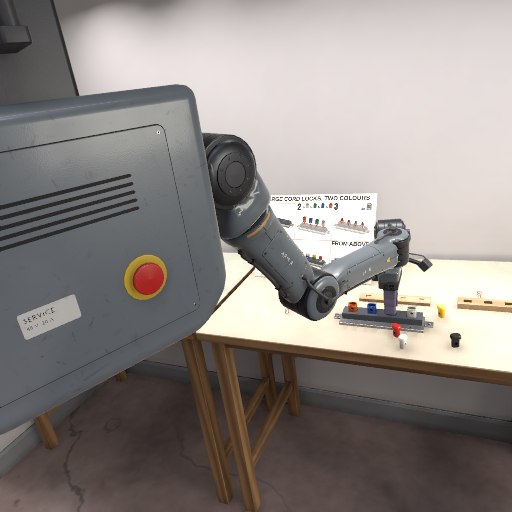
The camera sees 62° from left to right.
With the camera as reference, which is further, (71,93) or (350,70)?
(350,70)

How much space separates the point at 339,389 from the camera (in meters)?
1.905

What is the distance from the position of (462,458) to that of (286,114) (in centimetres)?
146.1

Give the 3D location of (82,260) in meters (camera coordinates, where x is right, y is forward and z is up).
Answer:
(-0.159, 0.386, -0.004)

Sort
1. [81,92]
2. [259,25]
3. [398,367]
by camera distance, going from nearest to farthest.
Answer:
[398,367] < [259,25] < [81,92]

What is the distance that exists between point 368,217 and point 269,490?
1091 mm

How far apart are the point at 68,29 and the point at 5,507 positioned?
1951 millimetres

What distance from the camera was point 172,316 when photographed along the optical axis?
46.3 centimetres

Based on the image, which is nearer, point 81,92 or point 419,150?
point 419,150

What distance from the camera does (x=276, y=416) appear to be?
1.711 meters

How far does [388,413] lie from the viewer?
1.834 metres

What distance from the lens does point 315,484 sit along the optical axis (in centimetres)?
160.8

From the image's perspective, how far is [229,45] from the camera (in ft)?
4.904

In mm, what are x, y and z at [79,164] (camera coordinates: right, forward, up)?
(-154, 368, 80)

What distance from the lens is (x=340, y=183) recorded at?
1533 mm

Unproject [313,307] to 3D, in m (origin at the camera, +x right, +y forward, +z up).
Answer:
(0.107, 0.787, -0.096)

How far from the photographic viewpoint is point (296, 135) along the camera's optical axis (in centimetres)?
152.7

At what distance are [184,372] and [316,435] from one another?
78.5 centimetres

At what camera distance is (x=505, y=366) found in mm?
934

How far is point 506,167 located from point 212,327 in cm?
102.9

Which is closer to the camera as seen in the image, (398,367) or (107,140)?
(107,140)

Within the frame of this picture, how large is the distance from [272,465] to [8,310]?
1604 millimetres

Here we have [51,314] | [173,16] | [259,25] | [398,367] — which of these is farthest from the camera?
[173,16]
